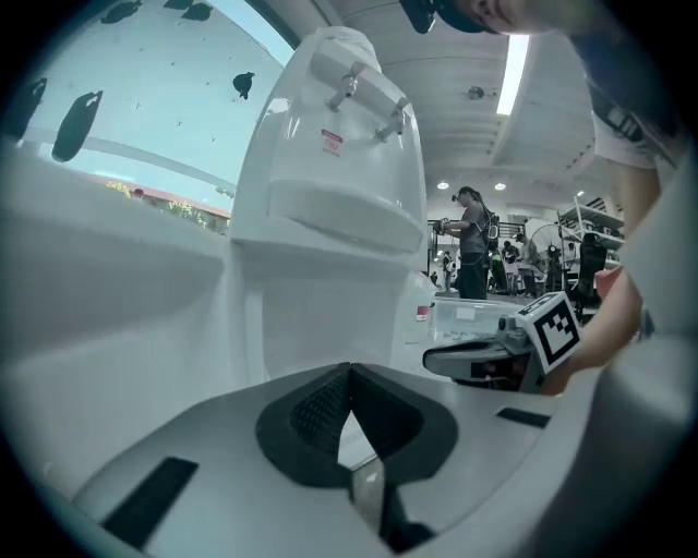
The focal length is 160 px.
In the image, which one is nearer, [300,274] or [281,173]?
[281,173]

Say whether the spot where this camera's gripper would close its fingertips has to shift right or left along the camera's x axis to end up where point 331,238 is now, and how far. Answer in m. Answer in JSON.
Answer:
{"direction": "left", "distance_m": 0.024}

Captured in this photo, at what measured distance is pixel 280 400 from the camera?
64 millimetres

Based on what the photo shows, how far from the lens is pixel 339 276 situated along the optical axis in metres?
0.23

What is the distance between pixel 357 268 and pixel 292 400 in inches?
7.52

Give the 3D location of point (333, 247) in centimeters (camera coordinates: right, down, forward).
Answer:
(-1.4, -3.3, 16.6)

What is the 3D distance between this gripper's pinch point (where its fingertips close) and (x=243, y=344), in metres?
0.12

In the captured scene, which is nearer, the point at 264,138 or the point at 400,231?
the point at 264,138

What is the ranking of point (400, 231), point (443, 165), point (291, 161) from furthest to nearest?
point (443, 165) → point (400, 231) → point (291, 161)

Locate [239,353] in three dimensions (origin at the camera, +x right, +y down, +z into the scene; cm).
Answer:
(-10.5, 7.2, 13.6)

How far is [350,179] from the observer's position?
0.720ft

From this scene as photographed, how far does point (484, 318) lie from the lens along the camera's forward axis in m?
1.11

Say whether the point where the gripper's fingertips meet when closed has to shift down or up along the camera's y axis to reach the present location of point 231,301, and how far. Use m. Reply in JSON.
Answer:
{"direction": "up", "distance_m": 0.035}

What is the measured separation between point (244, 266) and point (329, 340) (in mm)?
290

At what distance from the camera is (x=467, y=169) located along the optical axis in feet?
7.80

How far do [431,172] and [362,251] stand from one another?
365.6 centimetres

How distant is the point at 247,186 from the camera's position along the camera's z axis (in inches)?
4.75

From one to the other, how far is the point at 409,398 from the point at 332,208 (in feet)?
0.50

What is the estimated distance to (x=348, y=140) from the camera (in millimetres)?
216

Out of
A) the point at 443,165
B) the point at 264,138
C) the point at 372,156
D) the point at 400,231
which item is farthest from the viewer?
the point at 443,165

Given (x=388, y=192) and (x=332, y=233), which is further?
(x=388, y=192)

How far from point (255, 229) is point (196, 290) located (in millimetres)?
68

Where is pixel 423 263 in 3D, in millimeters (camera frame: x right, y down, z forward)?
(136, -30, 276)

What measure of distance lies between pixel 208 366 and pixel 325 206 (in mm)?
176

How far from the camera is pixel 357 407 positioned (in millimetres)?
93

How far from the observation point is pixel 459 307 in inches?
47.88

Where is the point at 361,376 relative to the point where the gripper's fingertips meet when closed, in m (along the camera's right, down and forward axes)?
(0.001, 0.005, -0.019)
